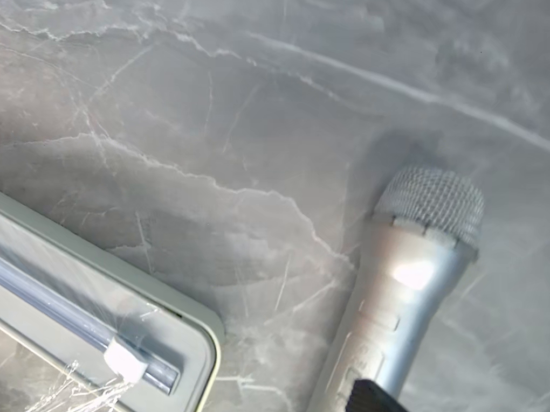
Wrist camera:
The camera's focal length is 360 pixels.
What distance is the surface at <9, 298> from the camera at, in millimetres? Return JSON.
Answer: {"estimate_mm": 159}
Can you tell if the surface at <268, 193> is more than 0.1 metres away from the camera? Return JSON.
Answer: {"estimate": true}
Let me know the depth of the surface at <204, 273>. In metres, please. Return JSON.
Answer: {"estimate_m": 0.231}
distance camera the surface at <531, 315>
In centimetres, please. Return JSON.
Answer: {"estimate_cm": 24.1}
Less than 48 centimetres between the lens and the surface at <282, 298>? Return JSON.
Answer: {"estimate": true}
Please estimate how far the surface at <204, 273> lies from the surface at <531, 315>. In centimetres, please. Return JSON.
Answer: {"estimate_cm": 17.6}
